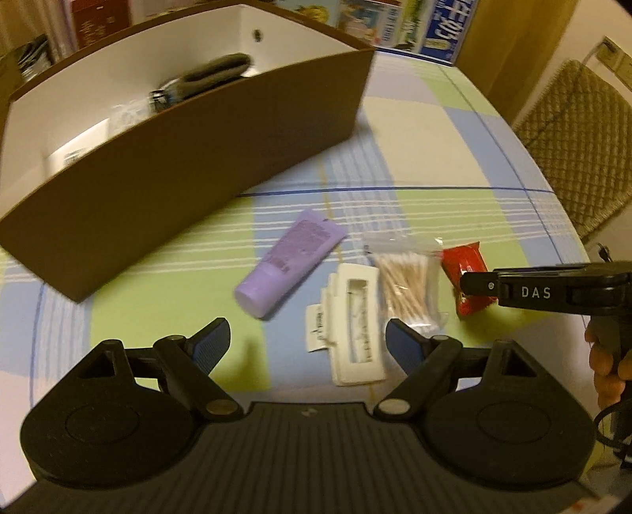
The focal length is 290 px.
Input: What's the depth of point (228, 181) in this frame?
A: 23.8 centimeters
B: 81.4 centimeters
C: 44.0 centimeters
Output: A
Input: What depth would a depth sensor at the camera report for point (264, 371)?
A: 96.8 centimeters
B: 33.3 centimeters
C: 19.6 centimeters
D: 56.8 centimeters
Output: C
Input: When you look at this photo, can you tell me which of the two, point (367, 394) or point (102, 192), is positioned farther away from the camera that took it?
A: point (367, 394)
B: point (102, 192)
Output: A
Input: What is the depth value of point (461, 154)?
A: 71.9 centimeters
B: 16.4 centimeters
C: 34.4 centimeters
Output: C
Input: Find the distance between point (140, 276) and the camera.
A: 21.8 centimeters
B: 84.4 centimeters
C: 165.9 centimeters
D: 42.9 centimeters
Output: A
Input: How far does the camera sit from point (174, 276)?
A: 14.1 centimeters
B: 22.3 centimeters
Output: B
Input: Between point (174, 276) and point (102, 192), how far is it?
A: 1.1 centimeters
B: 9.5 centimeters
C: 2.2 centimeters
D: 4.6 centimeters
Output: B
